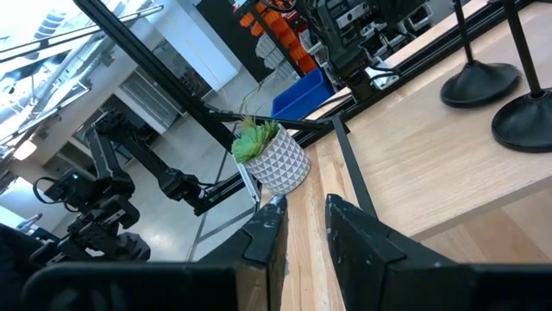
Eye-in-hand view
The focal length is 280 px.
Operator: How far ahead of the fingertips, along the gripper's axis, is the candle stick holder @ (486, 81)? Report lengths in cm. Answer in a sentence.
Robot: Projected onto the approach axis, the distance from the fingertips to the candle stick holder @ (486, 81) comes to 18.5 centimetres.
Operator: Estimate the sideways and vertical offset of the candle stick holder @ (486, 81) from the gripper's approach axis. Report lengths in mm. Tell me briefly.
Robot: Shift 195 millimetres right and 30 millimetres up.
